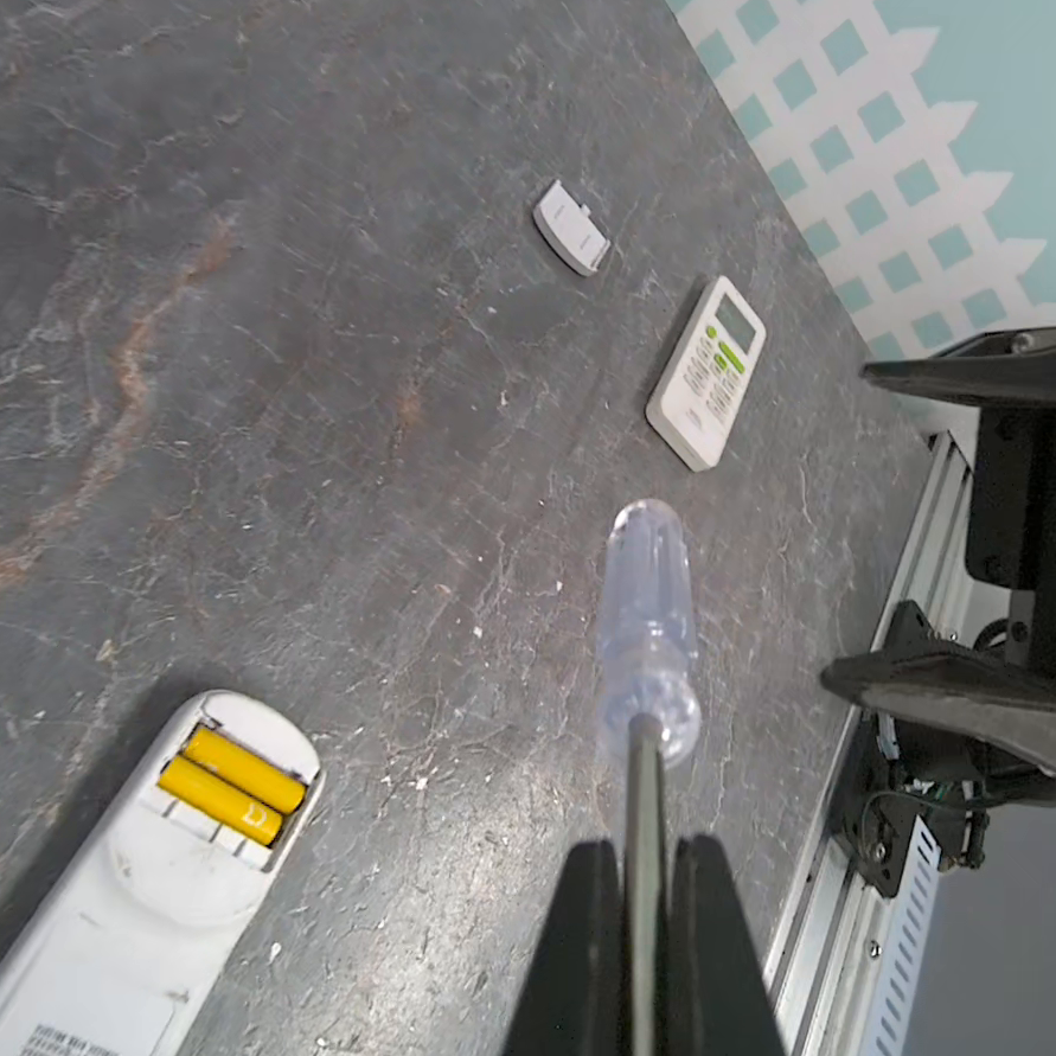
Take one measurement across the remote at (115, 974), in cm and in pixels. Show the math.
Physical size ≈ 5.6 cm
Opposite edges: (31, 916), (190, 1026)
Apparent size = √((190 - 31)² + (1026 - 916)²) = 193 px
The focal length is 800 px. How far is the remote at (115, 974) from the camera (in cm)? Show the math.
Distance from the camera = focal length × physical size / apparent size = 800 × 5.6 / 193 = 23.2 cm
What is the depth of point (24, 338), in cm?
27.7
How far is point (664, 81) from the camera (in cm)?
61.2
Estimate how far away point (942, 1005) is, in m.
0.516
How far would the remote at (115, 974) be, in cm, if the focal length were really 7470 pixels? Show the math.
Distance from the camera = focal length × physical size / apparent size = 7470 × 5.6 / 193 = 216.7 cm
